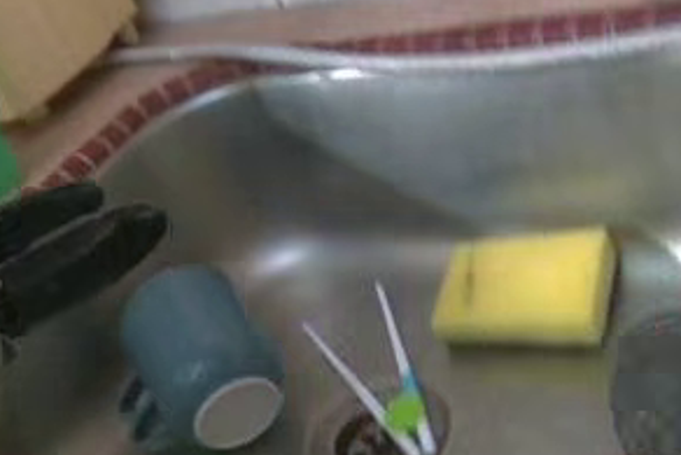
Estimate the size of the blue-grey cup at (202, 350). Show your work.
Real span ~ 12.0 cm
Edge pixels: (198, 264), (207, 448)
Apparent span = sqrt((207 - 198)**2 + (448 - 264)**2) = 184 px
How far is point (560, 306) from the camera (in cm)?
50.6
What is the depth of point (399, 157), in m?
0.580
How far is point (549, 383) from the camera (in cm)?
50.4
